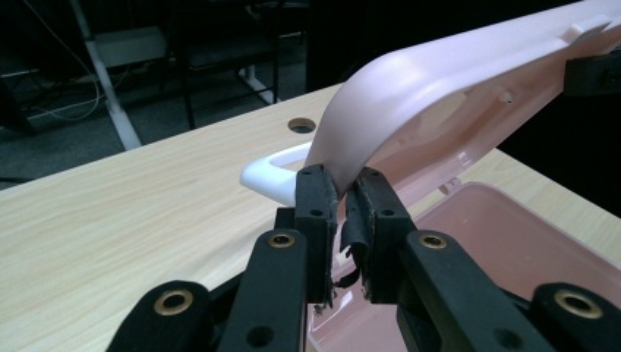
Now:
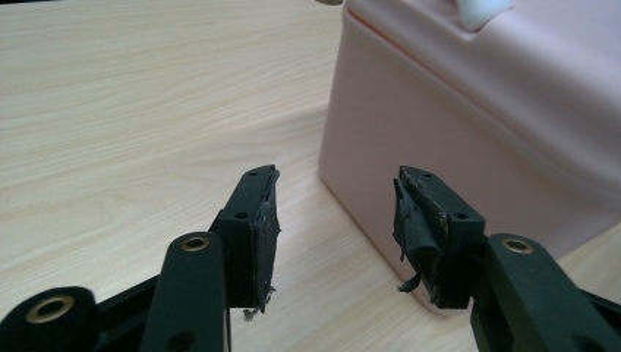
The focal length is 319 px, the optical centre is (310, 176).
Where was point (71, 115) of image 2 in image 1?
[67, 336]
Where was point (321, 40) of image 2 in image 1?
hidden
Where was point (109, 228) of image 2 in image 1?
out of view
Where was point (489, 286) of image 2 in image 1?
on the gripper
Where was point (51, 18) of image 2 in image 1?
[47, 201]
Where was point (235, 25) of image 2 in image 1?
[216, 180]
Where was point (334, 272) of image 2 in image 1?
out of view
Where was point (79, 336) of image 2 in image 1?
on the gripper
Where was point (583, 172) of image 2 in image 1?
out of view
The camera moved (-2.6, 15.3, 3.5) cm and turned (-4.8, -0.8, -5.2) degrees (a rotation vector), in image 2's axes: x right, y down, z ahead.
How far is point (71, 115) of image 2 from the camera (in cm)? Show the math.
Match in image 1: (67, 336)
Lens distortion: small
With the camera's turn undone = (67, 336) rotated by (4.8, 0.8, 5.2) degrees = (70, 281)
Disparity in y = 281 - 115 = 166 px
Pixels from centre = 281 - 176 = 105 px
Depth = (focal length * move down - pixels from centre * move ahead) / disparity = (319 * 15.3 - 105 * 3.5) / 166 = (4880.7 - 367.5) / 166 = 4513.2 / 166 = 27.2 cm
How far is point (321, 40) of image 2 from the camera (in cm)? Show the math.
Match in image 1: hidden, so can't triangulate
Depth by eye: about 41.8 cm
